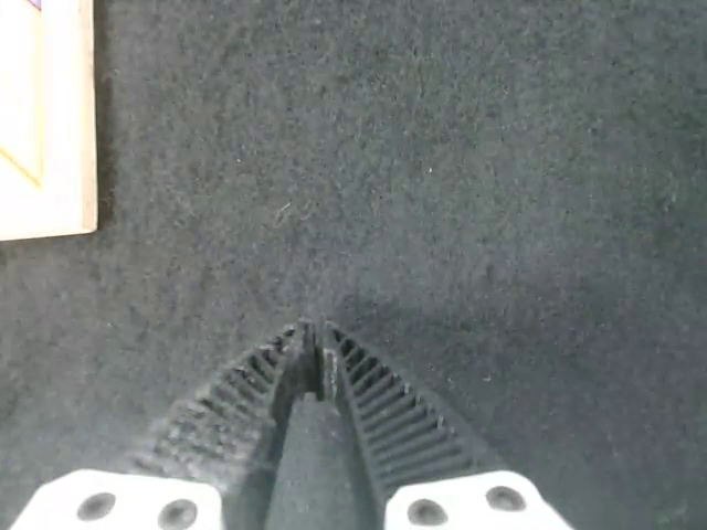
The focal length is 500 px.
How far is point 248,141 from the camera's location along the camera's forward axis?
5.49 inches

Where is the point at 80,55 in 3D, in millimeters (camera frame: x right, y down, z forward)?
(-77, -58, 144)

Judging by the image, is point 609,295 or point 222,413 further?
point 609,295

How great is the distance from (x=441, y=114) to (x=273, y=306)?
0.230 ft

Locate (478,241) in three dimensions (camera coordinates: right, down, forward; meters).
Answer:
(0.036, -0.004, 0.136)

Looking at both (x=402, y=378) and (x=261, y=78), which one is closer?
(x=402, y=378)

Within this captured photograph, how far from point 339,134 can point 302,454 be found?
8.8cm

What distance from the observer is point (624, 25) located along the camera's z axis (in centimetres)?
13.6

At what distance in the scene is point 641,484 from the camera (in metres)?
0.132

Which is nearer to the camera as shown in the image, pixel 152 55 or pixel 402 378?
pixel 402 378

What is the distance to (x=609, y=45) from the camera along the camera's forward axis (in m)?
0.136

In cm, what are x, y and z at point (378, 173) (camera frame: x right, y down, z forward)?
(0.9, -2.3, 13.8)

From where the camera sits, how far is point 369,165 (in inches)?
5.44

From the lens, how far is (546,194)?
13.6cm

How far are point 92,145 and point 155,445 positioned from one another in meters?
0.095

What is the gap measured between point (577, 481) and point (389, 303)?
0.068 m

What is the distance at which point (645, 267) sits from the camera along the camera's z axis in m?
0.134

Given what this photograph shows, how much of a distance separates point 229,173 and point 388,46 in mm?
56

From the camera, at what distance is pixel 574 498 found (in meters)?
0.133

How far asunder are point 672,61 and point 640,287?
0.062 metres

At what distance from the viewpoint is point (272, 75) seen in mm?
140
